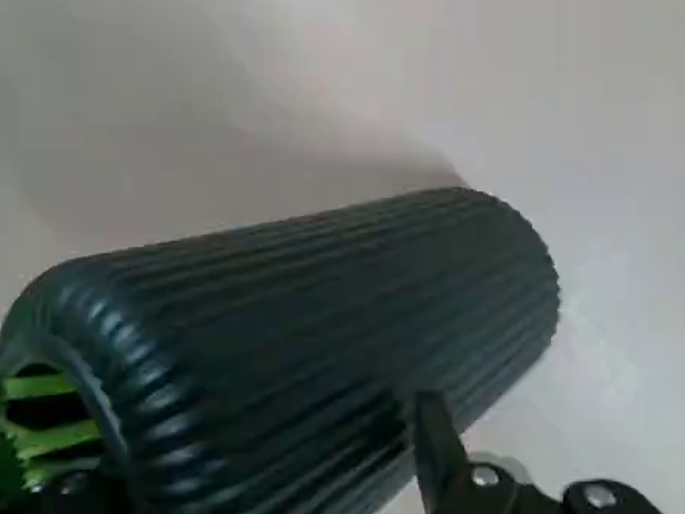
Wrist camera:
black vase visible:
Yes.
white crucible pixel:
White crucible not found.
